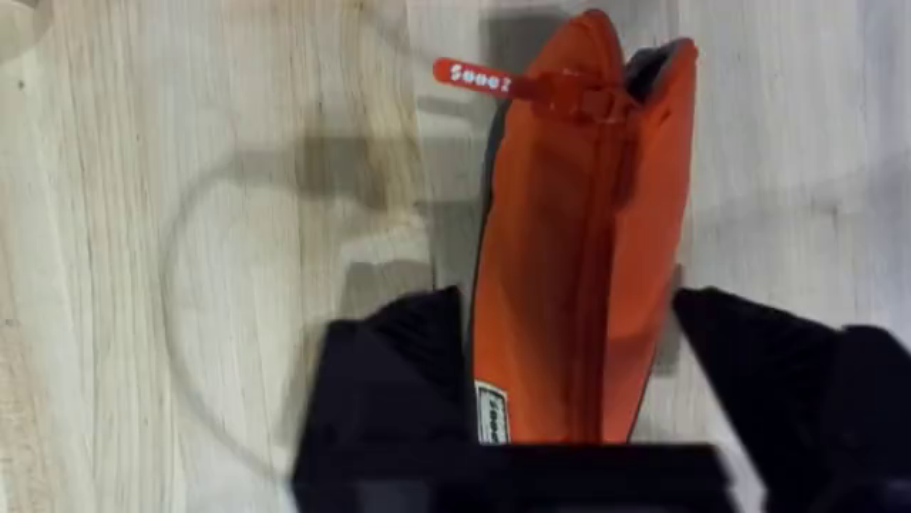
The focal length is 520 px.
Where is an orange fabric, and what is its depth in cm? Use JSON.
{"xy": [590, 177], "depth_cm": 18.4}
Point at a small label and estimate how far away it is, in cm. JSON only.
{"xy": [491, 396], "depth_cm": 21.4}
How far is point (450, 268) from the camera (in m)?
0.266
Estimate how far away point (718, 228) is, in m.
0.268
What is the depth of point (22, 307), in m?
0.262
